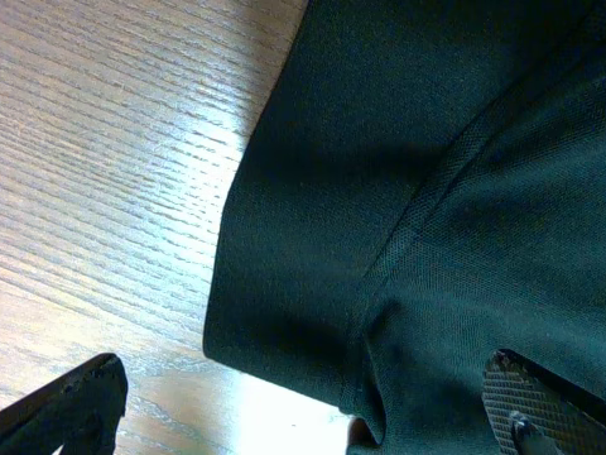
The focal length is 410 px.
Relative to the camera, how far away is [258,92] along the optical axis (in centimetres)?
13.5

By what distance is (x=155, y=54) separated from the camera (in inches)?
5.19

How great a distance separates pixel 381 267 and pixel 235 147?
7.3cm

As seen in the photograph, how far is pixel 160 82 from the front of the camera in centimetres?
13.6

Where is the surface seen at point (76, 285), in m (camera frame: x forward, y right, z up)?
(0.178, -0.099, -0.025)

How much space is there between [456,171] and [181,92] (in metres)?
0.098

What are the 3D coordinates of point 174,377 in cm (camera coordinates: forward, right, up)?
(20.1, -6.3, -7.3)

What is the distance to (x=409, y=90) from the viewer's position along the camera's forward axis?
0.434 feet

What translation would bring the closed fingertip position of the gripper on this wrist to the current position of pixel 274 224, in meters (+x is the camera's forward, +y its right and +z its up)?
(0.063, -0.010, 0.035)

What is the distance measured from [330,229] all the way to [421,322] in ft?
0.192

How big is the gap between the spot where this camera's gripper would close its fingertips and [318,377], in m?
0.103

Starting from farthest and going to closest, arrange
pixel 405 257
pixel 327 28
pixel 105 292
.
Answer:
pixel 105 292 > pixel 405 257 > pixel 327 28

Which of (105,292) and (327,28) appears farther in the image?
(105,292)

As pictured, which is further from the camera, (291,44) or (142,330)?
(142,330)

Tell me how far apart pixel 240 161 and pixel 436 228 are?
0.249 ft

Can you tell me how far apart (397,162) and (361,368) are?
0.098 metres

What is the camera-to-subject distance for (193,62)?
0.132 metres

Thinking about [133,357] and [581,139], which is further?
[133,357]

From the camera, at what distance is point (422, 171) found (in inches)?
5.67

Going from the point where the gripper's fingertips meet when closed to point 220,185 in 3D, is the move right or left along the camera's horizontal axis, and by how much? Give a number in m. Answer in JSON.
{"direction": "left", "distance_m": 0.030}

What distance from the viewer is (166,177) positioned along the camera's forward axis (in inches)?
5.98

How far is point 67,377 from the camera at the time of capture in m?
0.076

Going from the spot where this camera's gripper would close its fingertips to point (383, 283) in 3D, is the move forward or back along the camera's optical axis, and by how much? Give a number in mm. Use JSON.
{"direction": "forward", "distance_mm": 71}

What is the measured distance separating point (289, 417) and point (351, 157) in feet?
0.460

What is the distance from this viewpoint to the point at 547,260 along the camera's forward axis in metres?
0.155

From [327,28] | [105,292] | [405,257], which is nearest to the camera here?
[327,28]

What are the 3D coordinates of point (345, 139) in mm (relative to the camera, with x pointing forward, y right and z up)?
(141, 15, 30)
